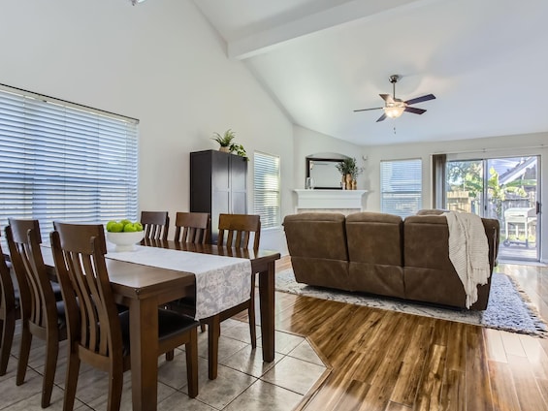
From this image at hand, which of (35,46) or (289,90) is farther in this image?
(289,90)

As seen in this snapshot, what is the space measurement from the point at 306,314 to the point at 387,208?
16.1 feet

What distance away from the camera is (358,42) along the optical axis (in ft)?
13.6

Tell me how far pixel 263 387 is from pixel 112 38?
12.2 ft

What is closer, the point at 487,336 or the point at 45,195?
the point at 487,336

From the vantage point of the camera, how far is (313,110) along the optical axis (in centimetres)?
602

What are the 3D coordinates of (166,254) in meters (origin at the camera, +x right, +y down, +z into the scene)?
(-0.72, 0.33, 2.14)

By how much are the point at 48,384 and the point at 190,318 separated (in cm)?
81

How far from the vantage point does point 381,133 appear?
6.56 metres

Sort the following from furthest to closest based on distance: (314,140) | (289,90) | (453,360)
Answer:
1. (314,140)
2. (289,90)
3. (453,360)

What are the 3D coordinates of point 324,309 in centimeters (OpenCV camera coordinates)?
(53, 108, 322)

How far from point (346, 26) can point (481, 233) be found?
285 centimetres

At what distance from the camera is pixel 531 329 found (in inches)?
102

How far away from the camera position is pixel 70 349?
5.28 feet

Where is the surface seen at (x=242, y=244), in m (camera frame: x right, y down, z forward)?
(-0.25, 0.32, 2.53)

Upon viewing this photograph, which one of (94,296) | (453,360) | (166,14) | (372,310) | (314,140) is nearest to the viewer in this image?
(94,296)

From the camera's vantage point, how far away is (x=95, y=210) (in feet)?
11.2

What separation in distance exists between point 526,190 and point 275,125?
5047mm

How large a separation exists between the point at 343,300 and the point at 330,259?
49 centimetres

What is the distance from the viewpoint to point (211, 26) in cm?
473

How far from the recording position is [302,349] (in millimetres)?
2364

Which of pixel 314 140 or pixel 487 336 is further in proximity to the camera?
pixel 314 140

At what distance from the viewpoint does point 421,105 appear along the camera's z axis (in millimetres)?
5273
